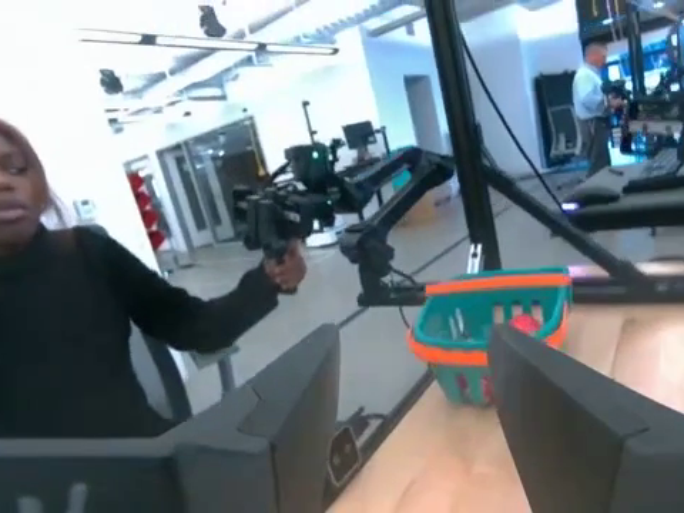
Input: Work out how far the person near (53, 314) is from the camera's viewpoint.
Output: Approximately 71.1 centimetres
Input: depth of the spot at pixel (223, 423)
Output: Approximately 6.2 centimetres
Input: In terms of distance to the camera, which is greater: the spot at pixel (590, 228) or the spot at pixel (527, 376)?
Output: The spot at pixel (590, 228)
